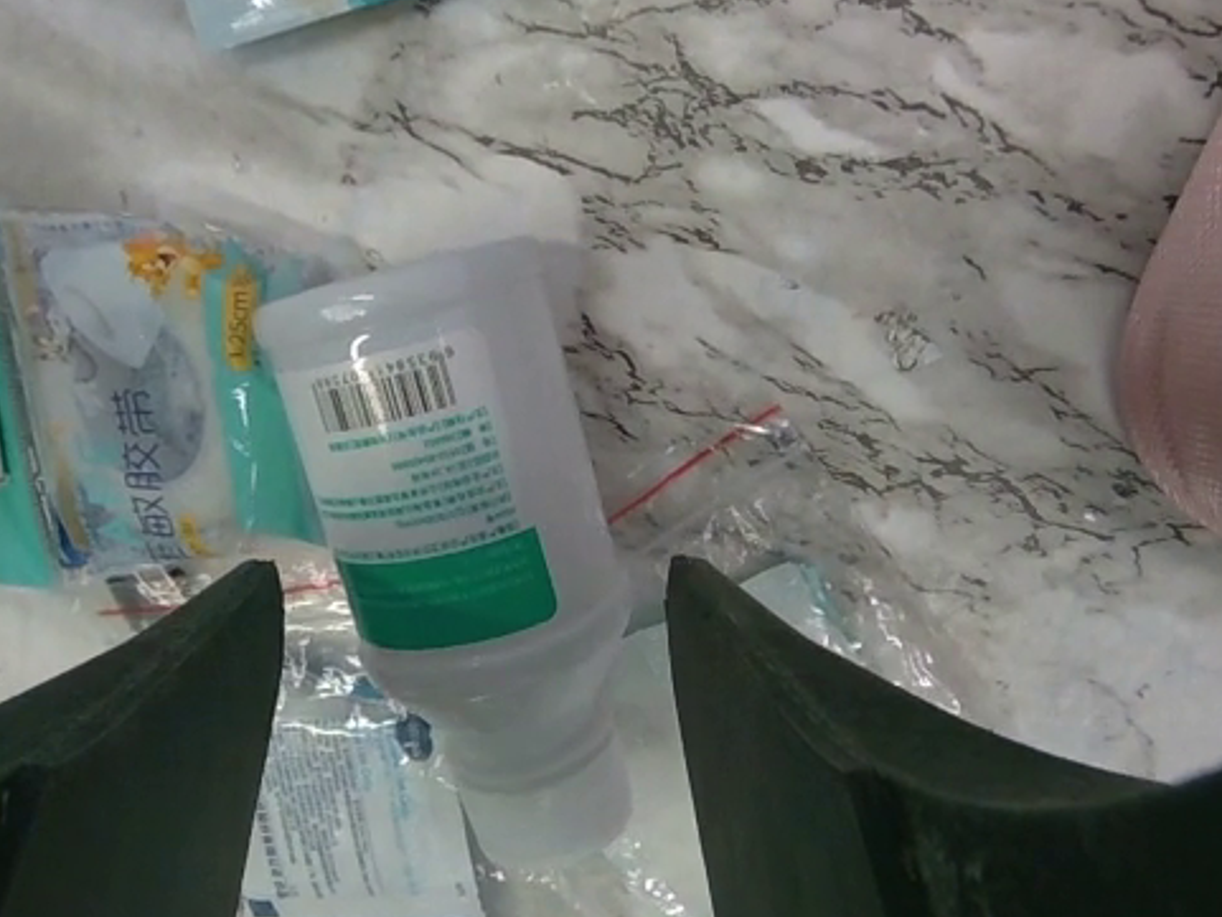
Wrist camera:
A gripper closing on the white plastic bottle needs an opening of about 4.0 cm.
